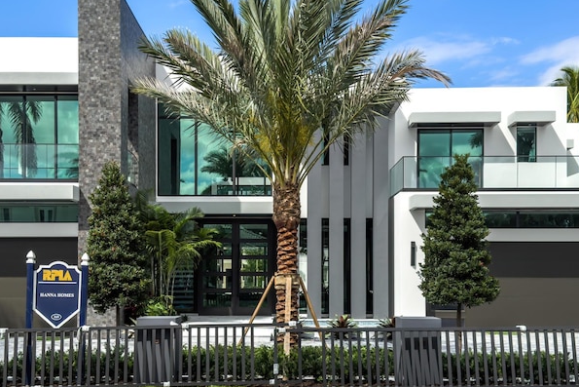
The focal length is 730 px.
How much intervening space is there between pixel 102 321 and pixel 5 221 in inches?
166

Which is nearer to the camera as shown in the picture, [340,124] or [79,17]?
[340,124]

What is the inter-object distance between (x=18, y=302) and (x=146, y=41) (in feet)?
33.5

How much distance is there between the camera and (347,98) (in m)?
14.1

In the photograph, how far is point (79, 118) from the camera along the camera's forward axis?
65.8 feet

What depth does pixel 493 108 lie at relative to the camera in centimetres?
2331

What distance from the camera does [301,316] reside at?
22852mm

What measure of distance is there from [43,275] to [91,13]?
943 cm

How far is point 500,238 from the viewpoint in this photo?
872 inches

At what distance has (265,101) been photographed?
533 inches

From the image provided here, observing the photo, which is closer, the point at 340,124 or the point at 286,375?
the point at 286,375

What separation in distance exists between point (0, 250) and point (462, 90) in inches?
587

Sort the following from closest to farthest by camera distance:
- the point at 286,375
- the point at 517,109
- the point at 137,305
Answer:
the point at 286,375 < the point at 137,305 < the point at 517,109

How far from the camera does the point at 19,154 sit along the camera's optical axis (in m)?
20.4

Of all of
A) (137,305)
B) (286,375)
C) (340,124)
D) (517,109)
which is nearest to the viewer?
(286,375)

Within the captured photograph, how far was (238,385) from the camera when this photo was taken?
38.7 ft

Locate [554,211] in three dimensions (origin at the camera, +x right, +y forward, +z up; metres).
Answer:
(7.95, 22.17, -0.52)

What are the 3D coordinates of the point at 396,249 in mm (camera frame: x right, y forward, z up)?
(3256, 22388, -1686)

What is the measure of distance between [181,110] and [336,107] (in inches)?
128

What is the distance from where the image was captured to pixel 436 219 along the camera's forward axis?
1924 cm

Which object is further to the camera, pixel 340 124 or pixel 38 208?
pixel 38 208

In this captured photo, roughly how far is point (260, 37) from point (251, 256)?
12060 millimetres

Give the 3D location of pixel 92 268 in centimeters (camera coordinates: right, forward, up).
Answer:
(-495, 1839, -188)
